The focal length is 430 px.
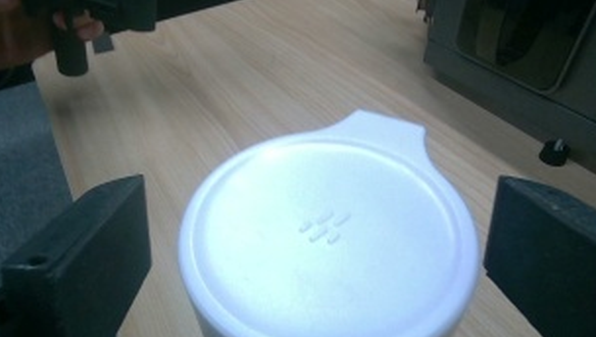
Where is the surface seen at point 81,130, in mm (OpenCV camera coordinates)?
(-181, -32, 348)

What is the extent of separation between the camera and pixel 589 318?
0.267 feet

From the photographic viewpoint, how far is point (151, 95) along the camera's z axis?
0.389 m

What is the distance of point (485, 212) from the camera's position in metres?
0.257

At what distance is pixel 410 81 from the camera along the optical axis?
383mm

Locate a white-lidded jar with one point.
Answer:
[326,247]

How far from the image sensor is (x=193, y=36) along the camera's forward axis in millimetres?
488

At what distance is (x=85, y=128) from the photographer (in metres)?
0.351

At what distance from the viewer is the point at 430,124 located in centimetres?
33.0

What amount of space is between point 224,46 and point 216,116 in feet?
0.473

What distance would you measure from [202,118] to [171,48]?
0.527 feet

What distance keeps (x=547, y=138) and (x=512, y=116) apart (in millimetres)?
36

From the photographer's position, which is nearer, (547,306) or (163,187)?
(547,306)

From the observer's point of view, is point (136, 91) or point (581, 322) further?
point (136, 91)

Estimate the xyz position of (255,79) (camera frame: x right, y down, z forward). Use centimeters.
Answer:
(-4.0, -8.4, 40.1)

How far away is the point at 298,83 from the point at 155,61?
0.162 m

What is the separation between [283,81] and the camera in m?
0.396

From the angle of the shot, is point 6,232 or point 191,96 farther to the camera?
point 6,232
